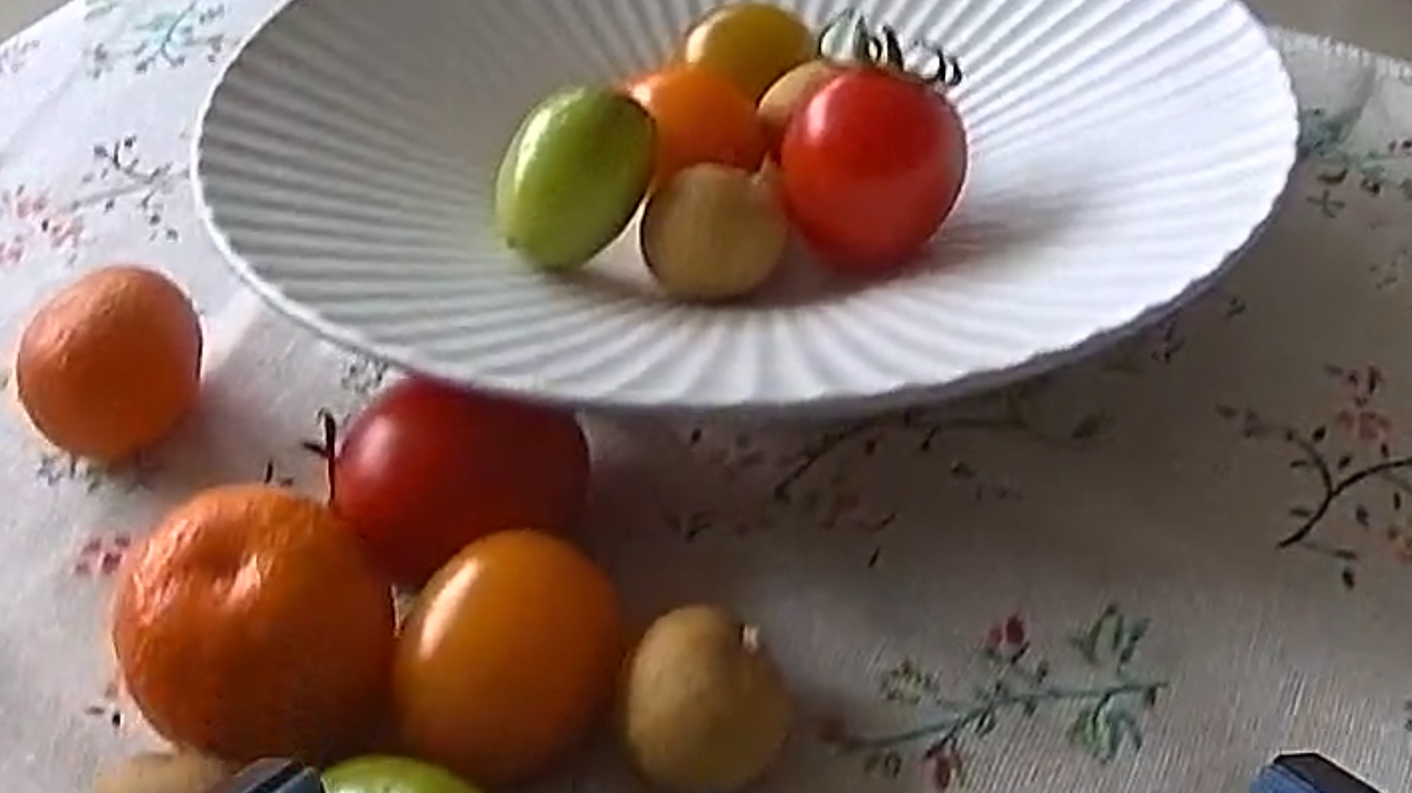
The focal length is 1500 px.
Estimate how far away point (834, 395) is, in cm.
19.7
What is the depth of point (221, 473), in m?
0.252
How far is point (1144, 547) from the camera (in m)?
0.232
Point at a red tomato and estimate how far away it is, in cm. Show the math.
Pixel: (874, 163)
Edge pixels: (812, 248), (928, 85)
Size in pixels = √((928 − 812)² + (248 − 85)²) = 200 px
True size ≈ 3.6 cm
Depth = focal length × true size / size in pixels = 1500 × 3.6 / 200 = 27.0 cm
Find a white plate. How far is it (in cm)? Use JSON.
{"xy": [1128, 99], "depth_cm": 28.5}
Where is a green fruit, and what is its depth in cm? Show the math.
Pixel: (583, 153)
Edge pixels: (530, 261), (615, 93)
Size in pixels = √((615 − 530)² + (261 − 93)²) = 188 px
True size ≈ 3.3 cm
Depth = focal length × true size / size in pixels = 1500 × 3.3 / 188 = 26.3 cm
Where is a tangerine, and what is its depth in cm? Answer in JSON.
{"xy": [251, 623], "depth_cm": 18.8}
